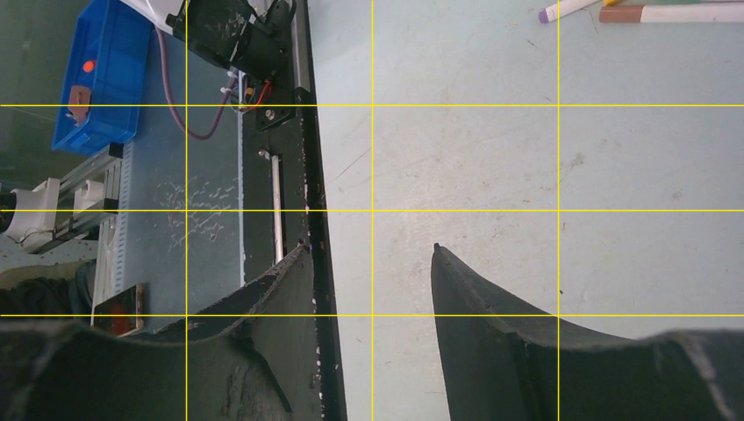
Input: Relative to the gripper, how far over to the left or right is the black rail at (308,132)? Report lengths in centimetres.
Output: left 8.6
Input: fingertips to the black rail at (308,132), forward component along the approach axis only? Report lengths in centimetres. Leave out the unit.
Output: 31.4
